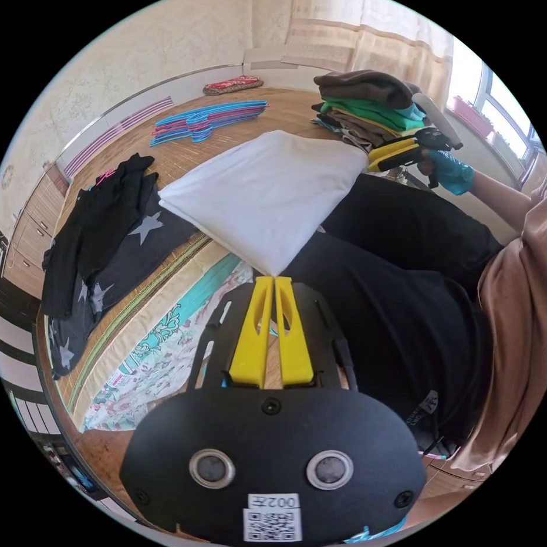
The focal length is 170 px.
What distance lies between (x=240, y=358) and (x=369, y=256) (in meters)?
0.218

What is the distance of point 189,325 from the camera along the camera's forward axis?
27.3 centimetres

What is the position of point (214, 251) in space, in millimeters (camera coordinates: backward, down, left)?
(-247, -34, 91)

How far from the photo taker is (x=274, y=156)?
0.316 m

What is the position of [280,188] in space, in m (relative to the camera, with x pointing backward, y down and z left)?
(-0.266, -0.147, -0.011)

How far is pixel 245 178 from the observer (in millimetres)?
284

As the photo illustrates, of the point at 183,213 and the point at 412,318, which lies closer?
the point at 412,318

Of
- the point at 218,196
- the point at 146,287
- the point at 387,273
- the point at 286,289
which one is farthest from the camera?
the point at 218,196

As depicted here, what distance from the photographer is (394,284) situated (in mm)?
174

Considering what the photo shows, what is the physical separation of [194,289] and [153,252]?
11.5 cm

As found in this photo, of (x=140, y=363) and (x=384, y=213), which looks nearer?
(x=140, y=363)

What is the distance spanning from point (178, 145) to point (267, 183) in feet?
1.644

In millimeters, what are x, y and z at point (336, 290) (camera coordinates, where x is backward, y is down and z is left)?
(-198, 21, -79)

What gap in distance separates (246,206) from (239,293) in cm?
18.9

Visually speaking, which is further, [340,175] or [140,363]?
[340,175]

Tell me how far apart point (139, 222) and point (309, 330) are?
393 mm

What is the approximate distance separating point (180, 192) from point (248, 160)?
159mm

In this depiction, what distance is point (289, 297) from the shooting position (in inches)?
3.93

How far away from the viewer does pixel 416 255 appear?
0.225 metres

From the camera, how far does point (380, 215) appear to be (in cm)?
26.6

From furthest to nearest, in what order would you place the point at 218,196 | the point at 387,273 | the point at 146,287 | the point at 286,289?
the point at 218,196
the point at 146,287
the point at 387,273
the point at 286,289

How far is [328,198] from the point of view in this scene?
25.9 cm

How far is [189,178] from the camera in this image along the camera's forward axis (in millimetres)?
293
